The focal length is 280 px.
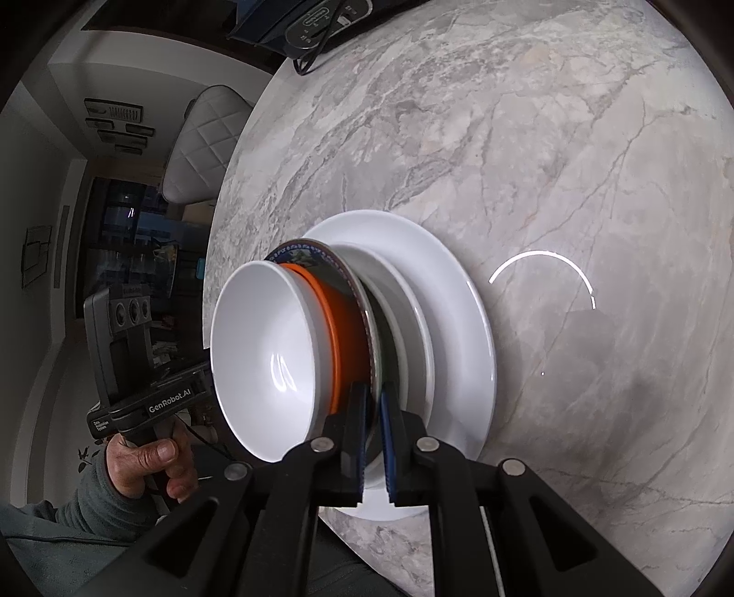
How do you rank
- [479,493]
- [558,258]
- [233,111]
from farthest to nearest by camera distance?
1. [233,111]
2. [558,258]
3. [479,493]

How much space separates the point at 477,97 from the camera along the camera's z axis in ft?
0.492

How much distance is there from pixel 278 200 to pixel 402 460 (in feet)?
1.086

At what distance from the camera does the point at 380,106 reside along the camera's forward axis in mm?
213

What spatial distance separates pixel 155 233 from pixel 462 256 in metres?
4.636

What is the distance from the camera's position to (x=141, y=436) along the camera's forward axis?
144 millimetres

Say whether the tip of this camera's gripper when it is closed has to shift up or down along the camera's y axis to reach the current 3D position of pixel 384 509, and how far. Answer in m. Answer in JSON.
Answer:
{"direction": "down", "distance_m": 0.093}

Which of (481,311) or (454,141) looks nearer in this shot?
(481,311)

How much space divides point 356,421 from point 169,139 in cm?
362.2

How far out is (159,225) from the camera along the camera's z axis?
3223 millimetres

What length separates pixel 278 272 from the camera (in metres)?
0.136

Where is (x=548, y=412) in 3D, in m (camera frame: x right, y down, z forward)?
(0.097, 0.051, 0.123)

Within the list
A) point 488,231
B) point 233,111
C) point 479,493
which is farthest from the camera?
point 233,111

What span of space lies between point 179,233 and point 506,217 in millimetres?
4494

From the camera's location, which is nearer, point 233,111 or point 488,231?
point 488,231

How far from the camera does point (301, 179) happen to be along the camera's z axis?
0.288 m

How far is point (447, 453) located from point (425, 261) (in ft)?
0.343

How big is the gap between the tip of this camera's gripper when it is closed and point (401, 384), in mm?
18

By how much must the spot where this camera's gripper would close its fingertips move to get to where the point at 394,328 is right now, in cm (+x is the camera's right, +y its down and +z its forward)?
(1.2, -3.1, 1.3)

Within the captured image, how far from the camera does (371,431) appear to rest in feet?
0.414

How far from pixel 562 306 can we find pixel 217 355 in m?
0.218

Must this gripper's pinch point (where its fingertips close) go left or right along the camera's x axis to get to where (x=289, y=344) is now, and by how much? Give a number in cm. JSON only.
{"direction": "left", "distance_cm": 5.3}

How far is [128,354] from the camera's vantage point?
156 millimetres

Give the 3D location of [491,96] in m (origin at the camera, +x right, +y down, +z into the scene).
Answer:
(0.089, -0.161, 0.143)

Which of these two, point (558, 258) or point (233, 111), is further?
point (233, 111)

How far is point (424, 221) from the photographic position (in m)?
0.182

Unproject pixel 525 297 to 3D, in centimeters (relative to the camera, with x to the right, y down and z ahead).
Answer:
(8.6, -1.1, 13.6)
